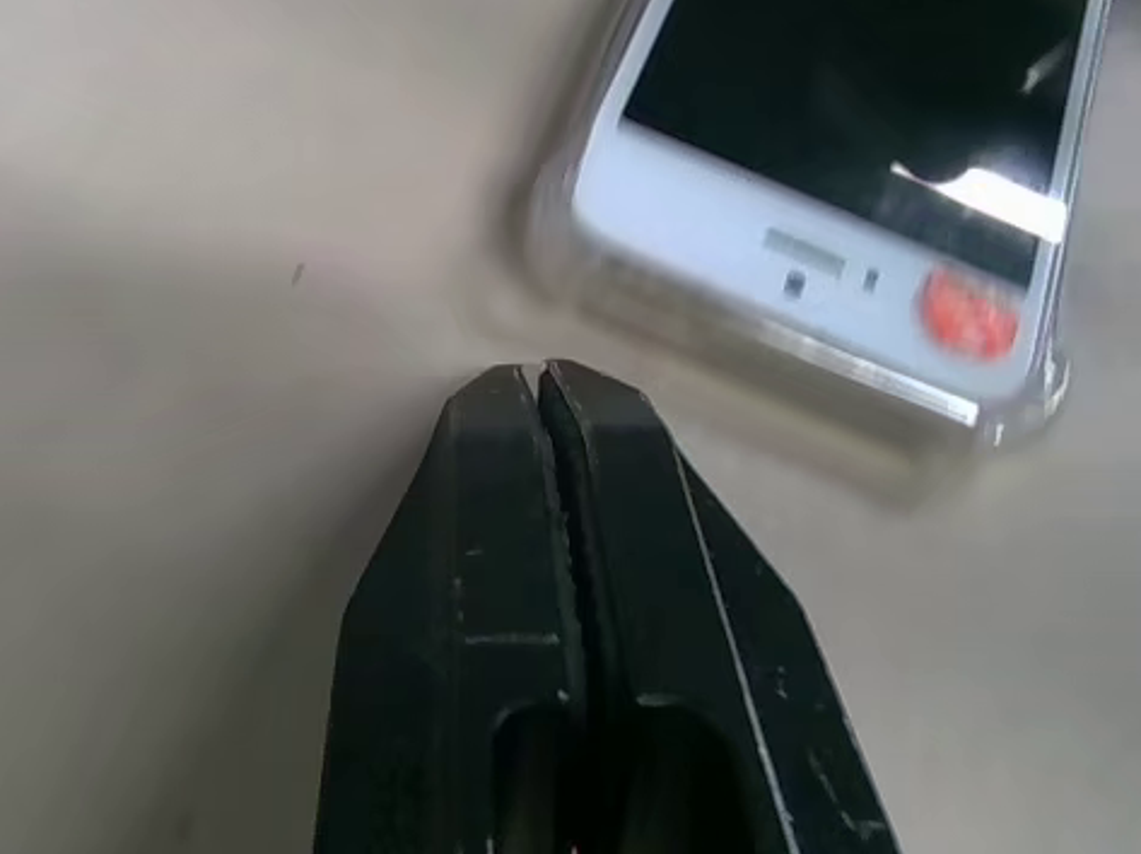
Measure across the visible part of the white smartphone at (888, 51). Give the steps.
True span: about 5.9 cm
Edges: (638, 5), (1088, 89)
Apparent span = sqrt((1088 - 638)^2 + (89 - 5)^2) = 458 px
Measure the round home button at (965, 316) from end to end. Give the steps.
True span: about 1.2 cm
Edges: (920, 299), (1017, 337)
Apparent span = sqrt((1017 - 920)^2 + (337 - 299)^2) = 104 px
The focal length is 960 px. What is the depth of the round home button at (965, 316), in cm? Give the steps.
Depth = focal length * true span / apparent span = 960 * 1.2 / 104 = 11.1 cm
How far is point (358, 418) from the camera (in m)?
0.096
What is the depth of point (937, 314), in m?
0.105
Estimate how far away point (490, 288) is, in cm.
10.5
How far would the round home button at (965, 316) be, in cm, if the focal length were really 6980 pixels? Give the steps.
Depth = focal length * true span / apparent span = 6980 * 1.2 / 104 = 80.5 cm
